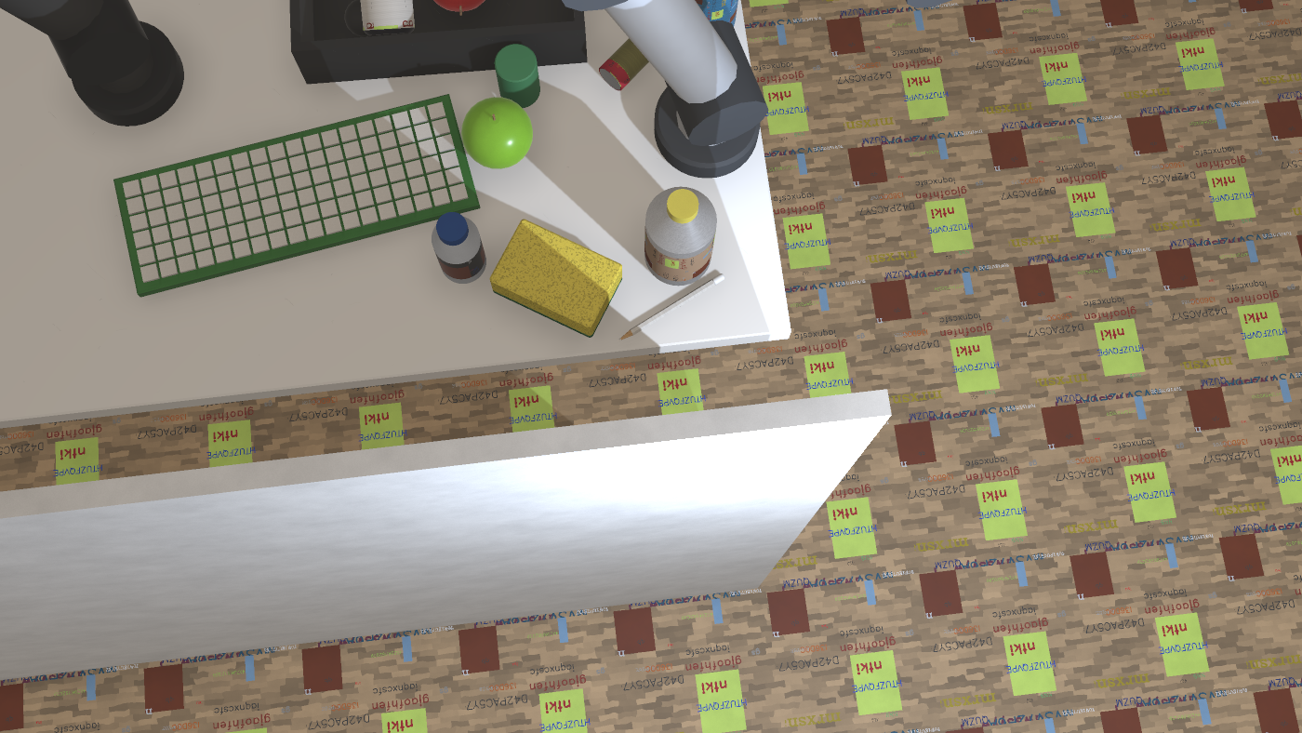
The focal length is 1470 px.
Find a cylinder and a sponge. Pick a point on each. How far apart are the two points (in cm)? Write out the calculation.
Cylinder: at (518, 74), depth: about 150.1 cm
Sponge: at (556, 278), depth: about 147.3 cm
Gap in the image plane: about 21.4 cm
Depth gap = 150.1 - 147.3 = 2.8 cm
Total distance = sqrt(gap in the image plane^2 + depth gap^2) = sqrt(21.4^2 + 2.8^2) = 21.6 cm
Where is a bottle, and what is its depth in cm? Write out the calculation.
Location: (679, 235)
Opposite edges: (644, 234), (714, 238)
Span in the image = sqrt((714 - 644)^2 + (238 - 234)^2) = 70 px
True span: about 6.7 cm
Depth = focal length * true span / span in the image = 1470 * 6.7 / 70 = 140.7 cm
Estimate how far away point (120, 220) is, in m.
1.523
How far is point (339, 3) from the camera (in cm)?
158.7
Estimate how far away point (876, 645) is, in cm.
222.7
